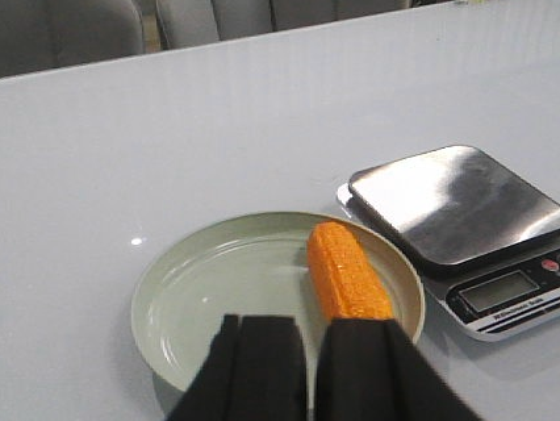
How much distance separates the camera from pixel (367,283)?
approximately 16.6 inches

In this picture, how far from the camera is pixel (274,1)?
approximately 48.3 inches

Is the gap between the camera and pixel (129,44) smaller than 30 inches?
no

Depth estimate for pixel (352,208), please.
approximately 20.8 inches

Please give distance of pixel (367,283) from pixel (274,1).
approximately 36.3 inches

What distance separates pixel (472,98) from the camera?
approximately 29.6 inches

